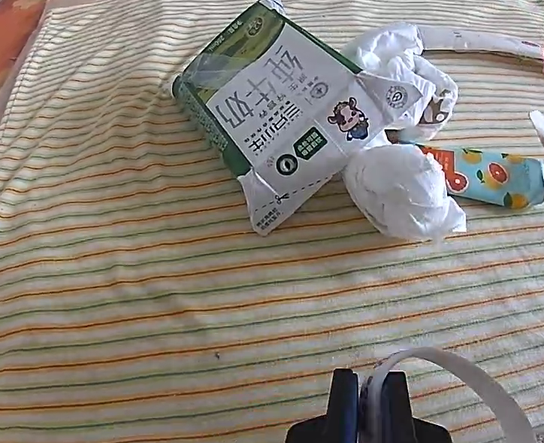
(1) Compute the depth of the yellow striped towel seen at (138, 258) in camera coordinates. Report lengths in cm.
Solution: approx. 21.6 cm
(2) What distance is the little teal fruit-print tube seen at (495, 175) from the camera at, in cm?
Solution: approx. 23.1 cm
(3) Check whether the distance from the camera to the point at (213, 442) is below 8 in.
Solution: yes
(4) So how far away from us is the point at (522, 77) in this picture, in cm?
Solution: approx. 31.3 cm
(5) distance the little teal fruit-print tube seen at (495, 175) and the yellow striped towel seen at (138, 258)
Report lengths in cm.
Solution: approx. 19.0 cm
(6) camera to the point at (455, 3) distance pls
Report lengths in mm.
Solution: approx. 392 mm
